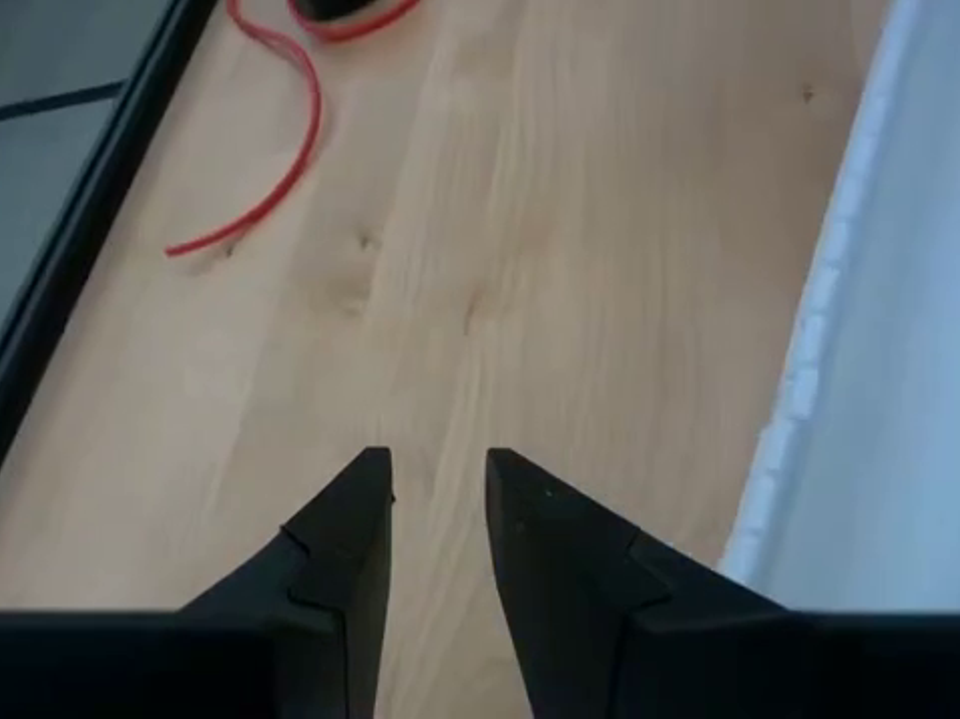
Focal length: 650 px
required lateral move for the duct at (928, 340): right
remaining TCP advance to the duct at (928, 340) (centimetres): 6.6
